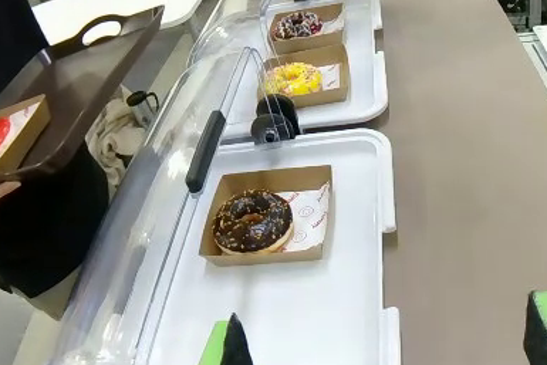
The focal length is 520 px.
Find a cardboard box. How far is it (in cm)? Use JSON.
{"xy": [303, 179], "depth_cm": 62.8}
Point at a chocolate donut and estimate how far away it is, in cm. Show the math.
Pixel: (252, 223)
Endpoints: (213, 222), (291, 222)
Span in the image = 291 - 213 = 78 px
Real span ≈ 9.2 cm
Distance = focal length × real span / span in the image = 520 × 9.2 / 78 = 61.3 cm
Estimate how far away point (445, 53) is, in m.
0.840
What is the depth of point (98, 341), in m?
0.304
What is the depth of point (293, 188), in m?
0.632
